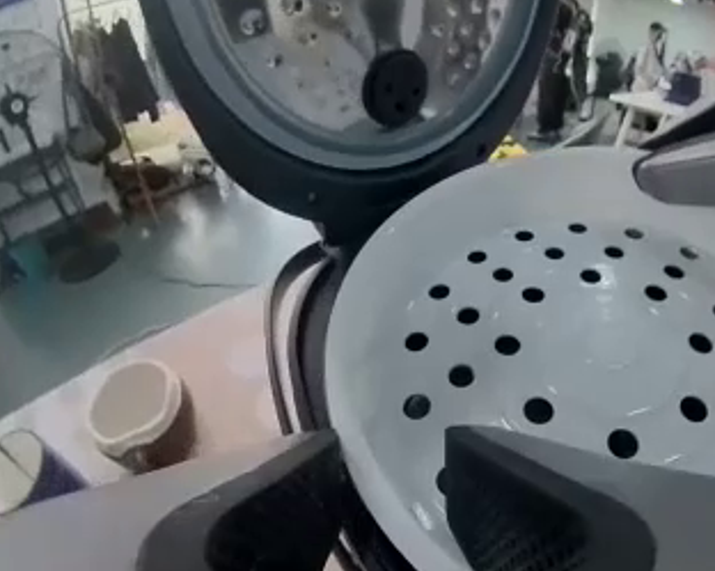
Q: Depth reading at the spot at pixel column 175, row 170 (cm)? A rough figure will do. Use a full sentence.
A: The distance between the lens and the spot at pixel column 175, row 170 is 245 centimetres.
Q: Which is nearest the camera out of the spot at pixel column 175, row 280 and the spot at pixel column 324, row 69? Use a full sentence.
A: Between the spot at pixel column 175, row 280 and the spot at pixel column 324, row 69, the one closer to the camera is the spot at pixel column 324, row 69.
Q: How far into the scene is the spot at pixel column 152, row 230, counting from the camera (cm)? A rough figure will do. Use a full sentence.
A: The camera is separated from the spot at pixel column 152, row 230 by 218 centimetres.
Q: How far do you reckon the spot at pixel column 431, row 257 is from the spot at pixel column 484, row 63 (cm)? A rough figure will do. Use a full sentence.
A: From the spot at pixel column 431, row 257 to the spot at pixel column 484, row 63 it is 15 centimetres.
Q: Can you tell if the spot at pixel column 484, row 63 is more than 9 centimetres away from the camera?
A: yes
